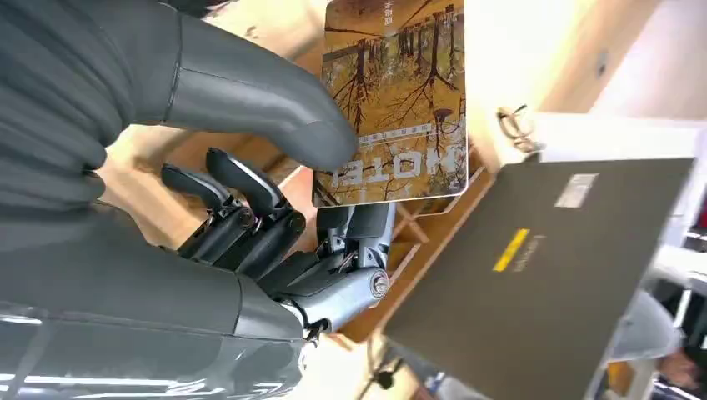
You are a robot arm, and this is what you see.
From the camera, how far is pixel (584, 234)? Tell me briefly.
Around 445 millimeters.
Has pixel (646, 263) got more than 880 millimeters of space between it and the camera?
no
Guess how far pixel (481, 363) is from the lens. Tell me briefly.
390 millimeters from the camera.
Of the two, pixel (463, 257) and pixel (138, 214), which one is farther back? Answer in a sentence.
Pixel (463, 257) is more distant.
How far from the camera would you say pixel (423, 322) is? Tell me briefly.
Close to 483 millimeters.
